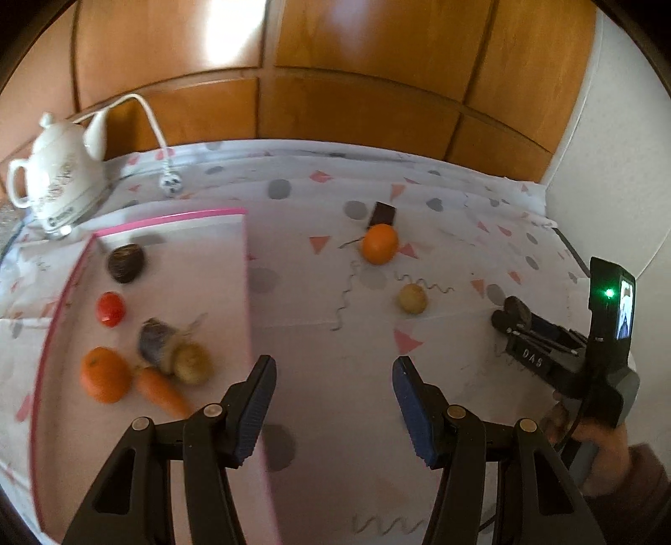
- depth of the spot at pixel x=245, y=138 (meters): 0.38
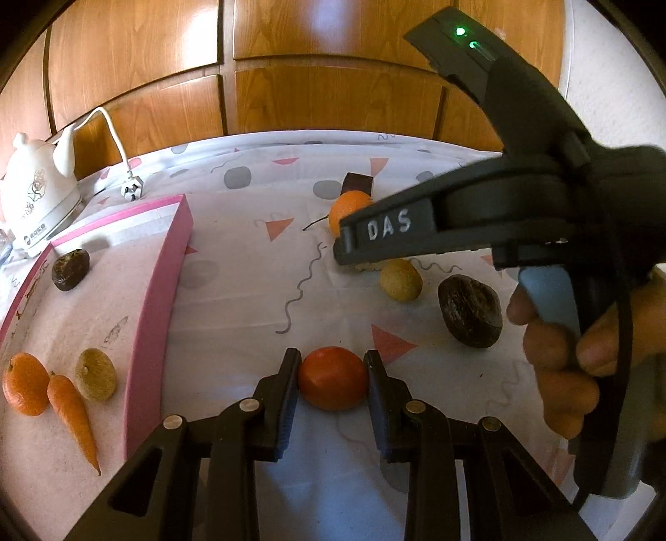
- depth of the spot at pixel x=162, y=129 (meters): 0.29
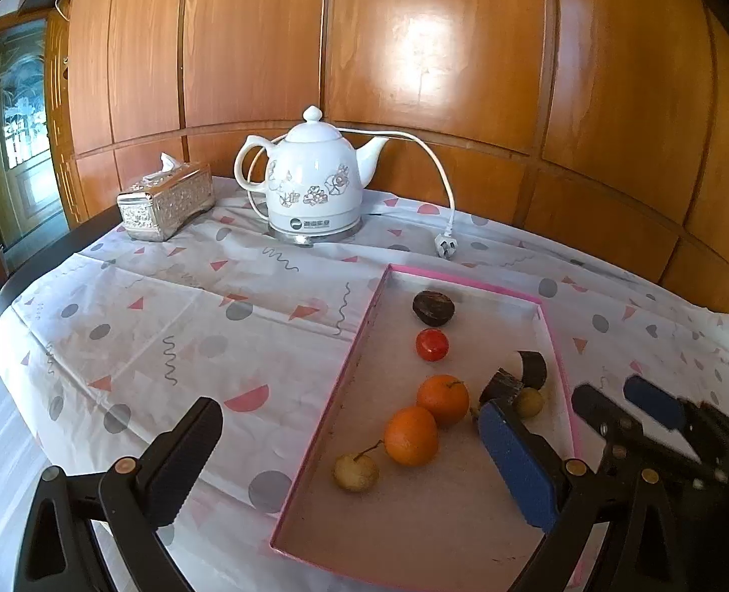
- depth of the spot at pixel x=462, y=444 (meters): 0.20
